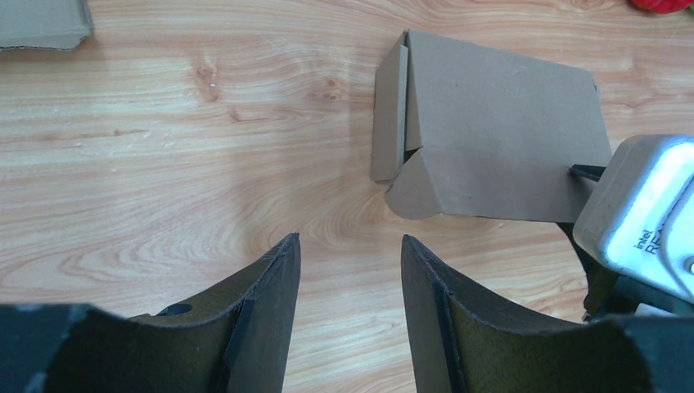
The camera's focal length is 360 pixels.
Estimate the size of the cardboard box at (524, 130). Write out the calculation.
Real span ≈ 17.8 cm
Endpoints: (374, 123), (606, 134)
Apparent span = √((606 - 374)² + (134 - 123)²) = 232 px
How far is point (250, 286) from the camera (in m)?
0.09
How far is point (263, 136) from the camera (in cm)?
26.1
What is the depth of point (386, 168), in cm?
25.7
